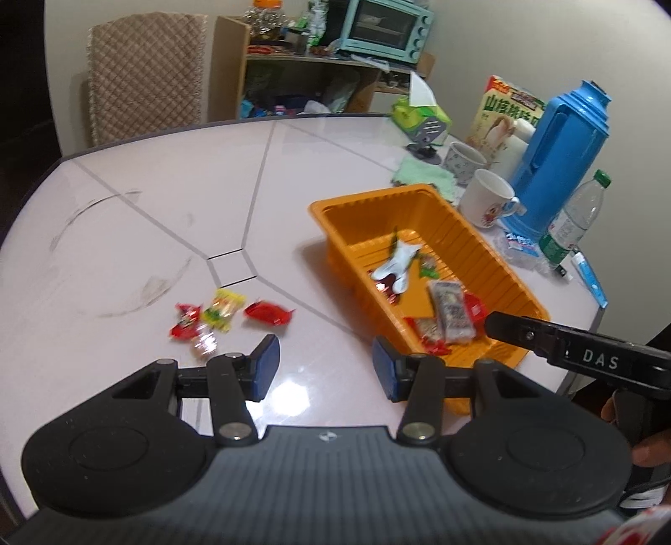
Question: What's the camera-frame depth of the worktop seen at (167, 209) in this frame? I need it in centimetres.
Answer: 38.6

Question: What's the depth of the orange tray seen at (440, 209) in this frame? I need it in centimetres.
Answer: 42.9

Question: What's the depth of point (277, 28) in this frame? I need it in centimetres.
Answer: 92.5

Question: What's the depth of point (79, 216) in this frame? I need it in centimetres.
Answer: 34.0

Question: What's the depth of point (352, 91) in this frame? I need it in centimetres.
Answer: 123.8

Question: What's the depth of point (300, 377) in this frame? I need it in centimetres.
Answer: 28.8

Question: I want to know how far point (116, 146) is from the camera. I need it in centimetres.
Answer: 45.8

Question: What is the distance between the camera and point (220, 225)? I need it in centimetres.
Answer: 39.0

